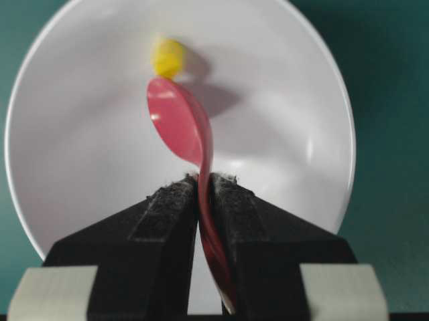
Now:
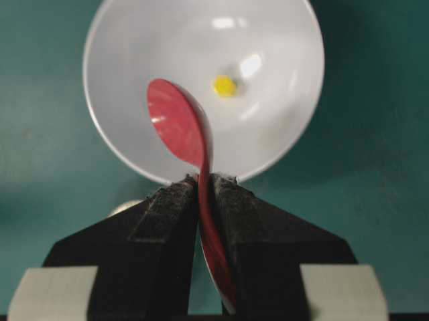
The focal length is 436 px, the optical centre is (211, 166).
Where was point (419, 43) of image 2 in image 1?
out of view
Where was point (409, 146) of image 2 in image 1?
out of view
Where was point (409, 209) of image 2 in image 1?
out of view
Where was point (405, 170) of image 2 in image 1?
out of view
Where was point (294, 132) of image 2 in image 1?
hidden
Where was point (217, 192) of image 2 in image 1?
on the gripper
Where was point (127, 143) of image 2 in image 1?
hidden
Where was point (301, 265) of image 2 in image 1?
on the gripper
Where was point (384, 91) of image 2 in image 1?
out of view
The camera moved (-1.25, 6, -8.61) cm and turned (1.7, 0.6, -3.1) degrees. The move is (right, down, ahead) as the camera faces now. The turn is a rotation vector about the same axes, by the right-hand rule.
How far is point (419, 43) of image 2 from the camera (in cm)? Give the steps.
In image 1: out of view, so can't triangulate
Depth by eye: about 30.4 cm
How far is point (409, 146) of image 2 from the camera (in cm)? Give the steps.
In image 1: out of view, so can't triangulate
Depth by eye: about 30.7 cm
